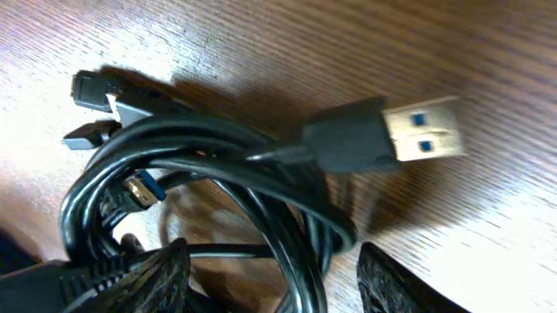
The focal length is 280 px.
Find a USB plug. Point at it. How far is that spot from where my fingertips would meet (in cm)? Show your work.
Where the fingertips would meet: pixel (275, 259), depth ≈ 9.5 cm
USB plug: pixel (418, 135), depth ≈ 5.4 cm
Ahead = object depth - fingertip depth = 5.4 - 9.5 = -4.1 cm
Right of the fingertips ≈ 2.7 cm
Down from the fingertips ≈ -3.9 cm
Straight-line distance = √(ahead² + right² + down²) = √((-4.1)² + 2.7² + (-3.9)²) = 6.3 cm
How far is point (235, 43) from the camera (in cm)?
9.2
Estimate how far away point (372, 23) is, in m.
0.073
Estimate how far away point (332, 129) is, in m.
0.062
